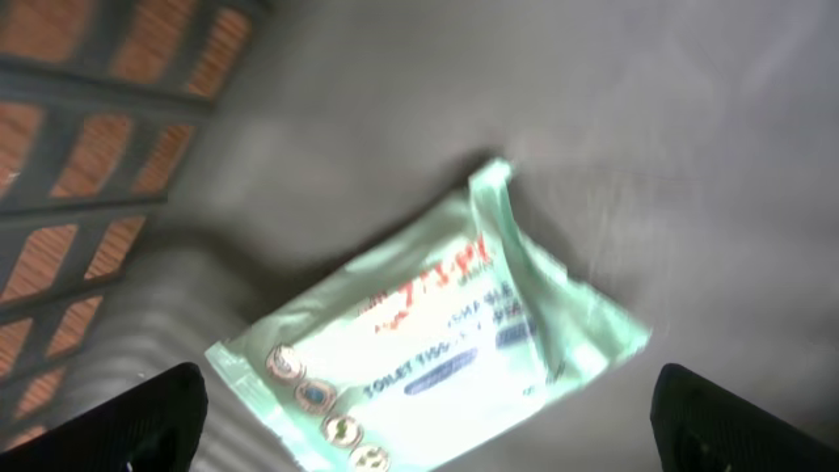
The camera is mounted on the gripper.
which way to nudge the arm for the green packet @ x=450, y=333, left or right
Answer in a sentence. For alignment with the green packet @ x=450, y=333, the direction of travel is right.
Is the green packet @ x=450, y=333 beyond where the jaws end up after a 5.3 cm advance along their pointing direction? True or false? false
